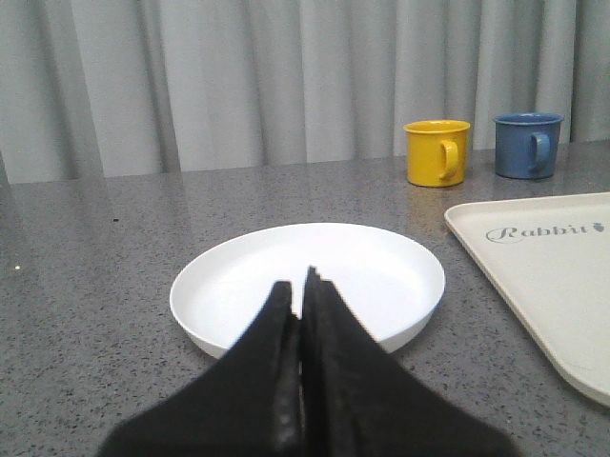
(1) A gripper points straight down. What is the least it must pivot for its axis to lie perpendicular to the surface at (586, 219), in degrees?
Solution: 1°
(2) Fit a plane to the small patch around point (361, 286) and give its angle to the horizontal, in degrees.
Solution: 1°
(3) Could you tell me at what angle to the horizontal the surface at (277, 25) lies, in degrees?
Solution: 89°
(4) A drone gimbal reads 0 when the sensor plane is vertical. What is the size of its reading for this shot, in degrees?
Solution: 21°
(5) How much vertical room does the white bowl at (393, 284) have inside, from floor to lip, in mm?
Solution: 20 mm
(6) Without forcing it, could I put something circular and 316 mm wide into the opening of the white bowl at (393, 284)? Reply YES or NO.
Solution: NO
